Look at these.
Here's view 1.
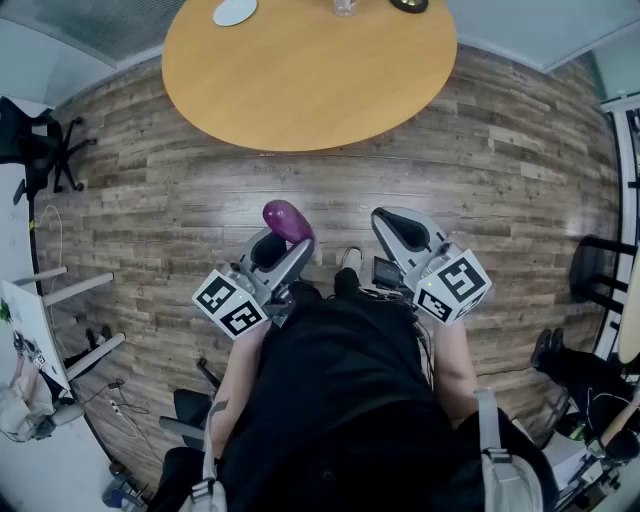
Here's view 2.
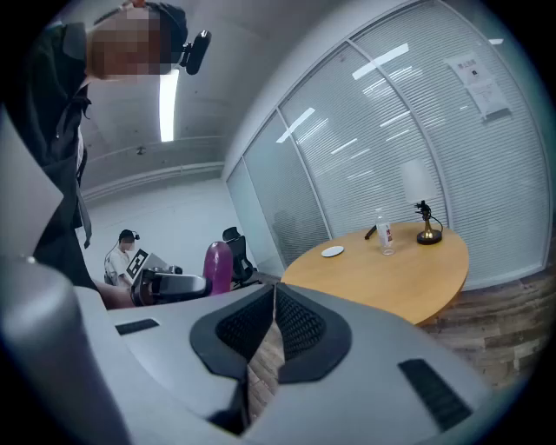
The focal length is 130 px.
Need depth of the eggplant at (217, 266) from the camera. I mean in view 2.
Approx. 18 cm.
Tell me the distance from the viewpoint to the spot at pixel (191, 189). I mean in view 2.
Approx. 286 cm.
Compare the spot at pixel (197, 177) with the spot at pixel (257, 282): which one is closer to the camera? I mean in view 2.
The spot at pixel (257, 282).
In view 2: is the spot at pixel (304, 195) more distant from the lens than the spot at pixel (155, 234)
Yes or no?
No.
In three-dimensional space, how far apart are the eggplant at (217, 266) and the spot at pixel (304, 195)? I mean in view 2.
Approx. 147 cm.
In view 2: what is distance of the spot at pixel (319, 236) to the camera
Approx. 153 cm.
